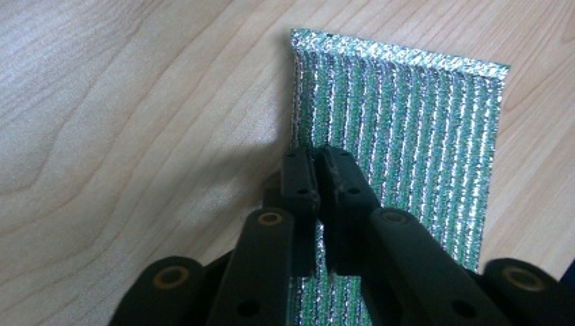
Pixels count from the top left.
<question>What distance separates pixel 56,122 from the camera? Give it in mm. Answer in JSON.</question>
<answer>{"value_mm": 88}</answer>
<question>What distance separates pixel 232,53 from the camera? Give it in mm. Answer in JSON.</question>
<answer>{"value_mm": 103}</answer>
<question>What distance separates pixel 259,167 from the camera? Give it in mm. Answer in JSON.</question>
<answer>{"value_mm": 111}</answer>
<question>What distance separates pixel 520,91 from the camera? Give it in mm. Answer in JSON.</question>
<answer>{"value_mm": 156}</answer>
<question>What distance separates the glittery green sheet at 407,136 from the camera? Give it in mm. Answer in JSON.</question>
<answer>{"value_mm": 116}</answer>
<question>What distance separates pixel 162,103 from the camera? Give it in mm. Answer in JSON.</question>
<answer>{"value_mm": 97}</answer>
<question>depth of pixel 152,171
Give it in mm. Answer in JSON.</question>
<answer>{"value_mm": 98}</answer>
